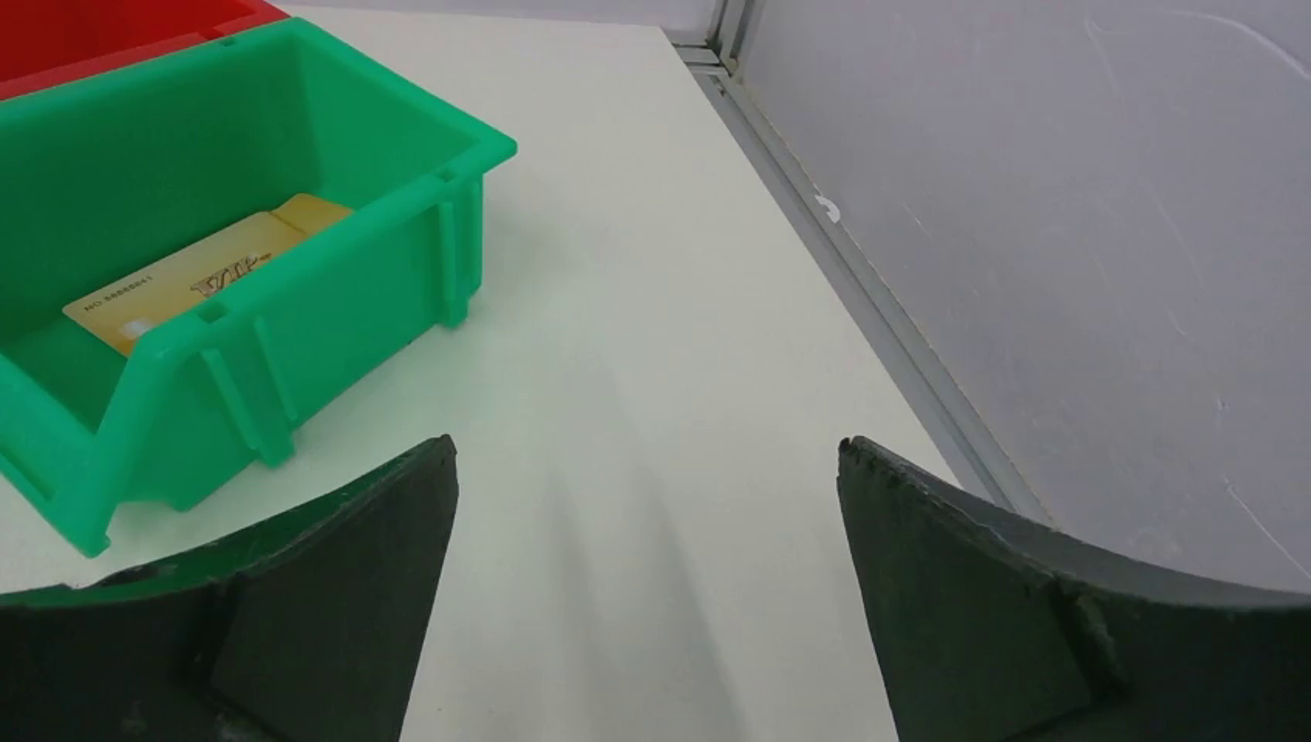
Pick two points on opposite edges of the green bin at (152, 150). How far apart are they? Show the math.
Real size ≈ 14.5 cm
Edge pixels: (183, 51), (293, 429)
Size in the image = √((293 − 183)² + (429 − 51)²) = 394 px
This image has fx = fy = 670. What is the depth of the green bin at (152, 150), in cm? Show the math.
Depth = focal length × real size / size in the image = 670 × 14.5 / 394 = 24.7 cm
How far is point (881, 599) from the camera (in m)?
0.121
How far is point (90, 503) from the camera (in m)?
0.177
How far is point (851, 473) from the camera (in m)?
0.140
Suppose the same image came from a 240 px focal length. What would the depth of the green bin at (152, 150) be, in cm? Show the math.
Depth = focal length × real size / size in the image = 240 × 14.5 / 394 = 8.8 cm
